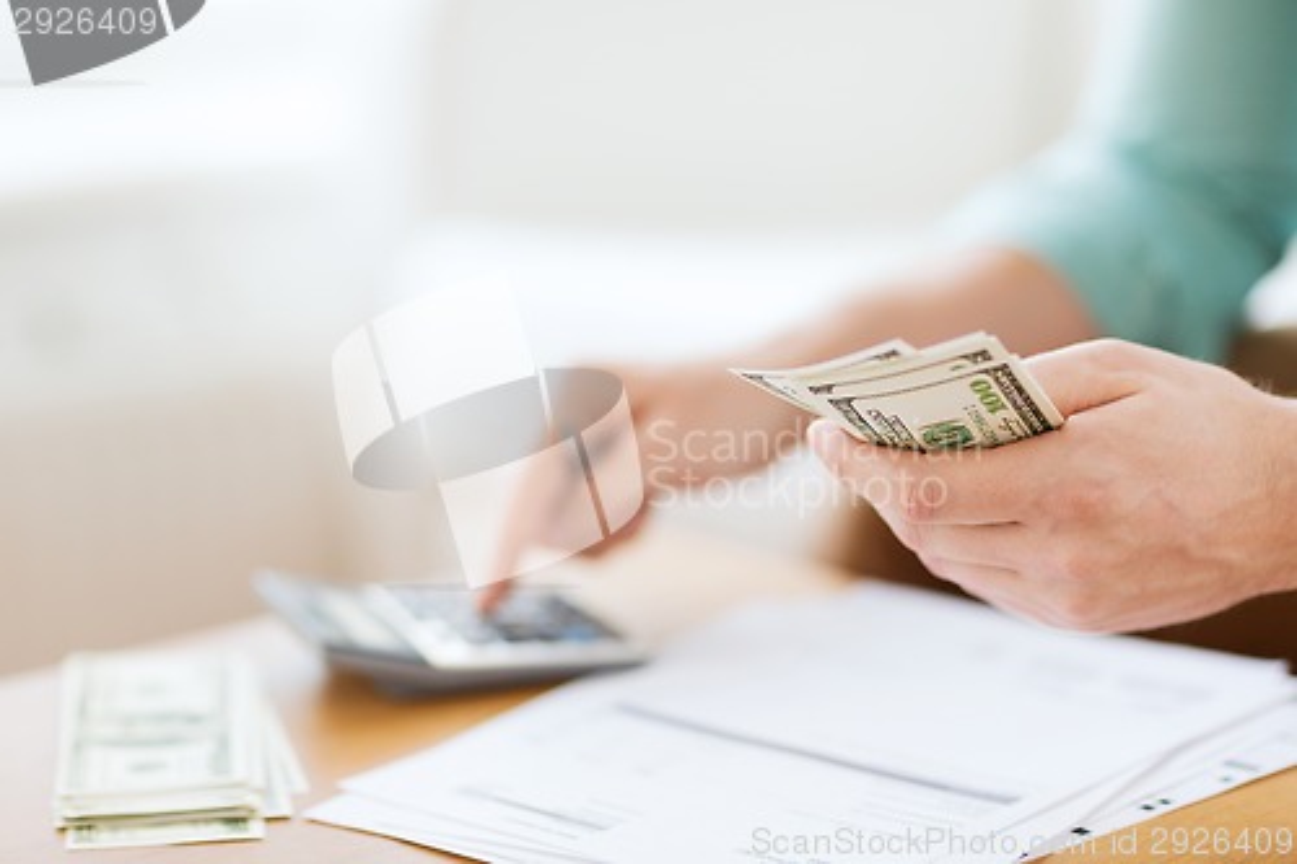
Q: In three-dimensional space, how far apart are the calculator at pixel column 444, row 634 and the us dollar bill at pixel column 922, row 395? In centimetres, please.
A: Roughly 34.9 centimeters.
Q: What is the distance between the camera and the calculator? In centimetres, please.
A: Roughly 122.2 centimeters.
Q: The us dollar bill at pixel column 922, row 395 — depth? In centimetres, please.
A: Roughly 94.2 centimeters.
